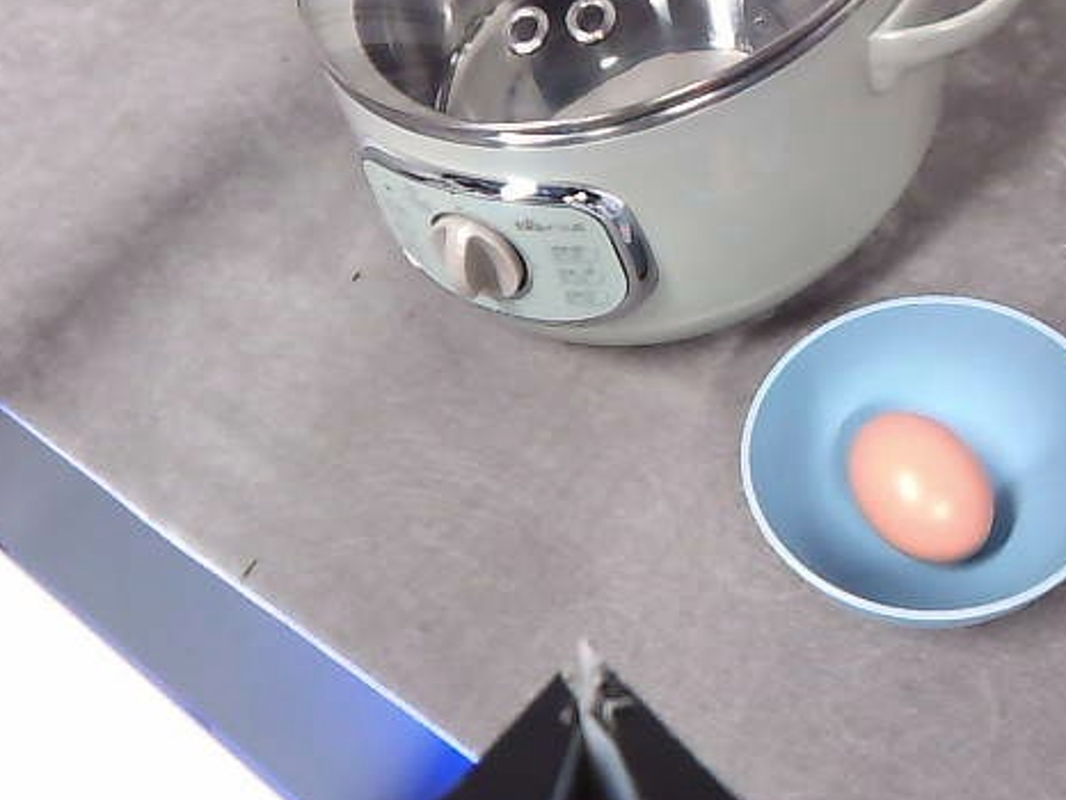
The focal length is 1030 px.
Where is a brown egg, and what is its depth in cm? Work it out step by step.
Position in the image: (923, 483)
Edge pixels: (861, 428), (980, 548)
Apparent size = sqrt((980 - 861)^2 + (548 - 428)^2) = 169 px
Physical size: about 5.9 cm
Depth = focal length * physical size / apparent size = 1030 * 5.9 / 169 = 36.0 cm
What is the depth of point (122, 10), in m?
0.666
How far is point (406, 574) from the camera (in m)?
0.429
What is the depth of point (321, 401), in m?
0.482
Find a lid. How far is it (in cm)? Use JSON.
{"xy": [593, 35], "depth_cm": 49.8}
